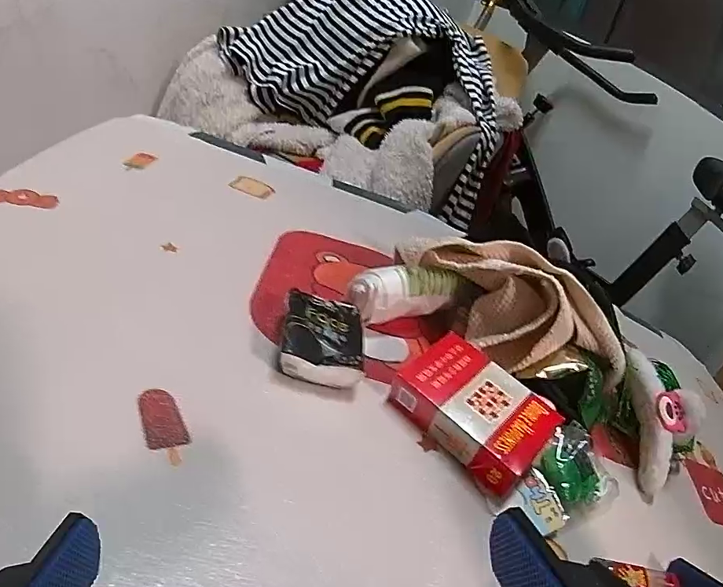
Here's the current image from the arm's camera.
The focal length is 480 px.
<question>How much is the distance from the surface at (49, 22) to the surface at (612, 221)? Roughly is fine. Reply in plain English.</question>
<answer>The real-world distance between the surface at (49, 22) and the surface at (612, 221) is approximately 1465 millimetres.</answer>
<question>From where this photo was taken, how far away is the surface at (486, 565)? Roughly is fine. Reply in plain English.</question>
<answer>Along the camera's viewing axis, the surface at (486, 565) is 199 millimetres out.</answer>
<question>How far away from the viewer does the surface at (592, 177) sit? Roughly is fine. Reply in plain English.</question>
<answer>Looking through the camera, the surface at (592, 177) is about 1314 millimetres away.</answer>
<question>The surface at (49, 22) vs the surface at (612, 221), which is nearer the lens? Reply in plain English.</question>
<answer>Of the surface at (49, 22) and the surface at (612, 221), nearest the camera position is the surface at (49, 22).</answer>
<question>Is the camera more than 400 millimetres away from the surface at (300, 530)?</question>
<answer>no</answer>
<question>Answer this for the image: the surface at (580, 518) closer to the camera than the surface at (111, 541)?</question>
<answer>no</answer>
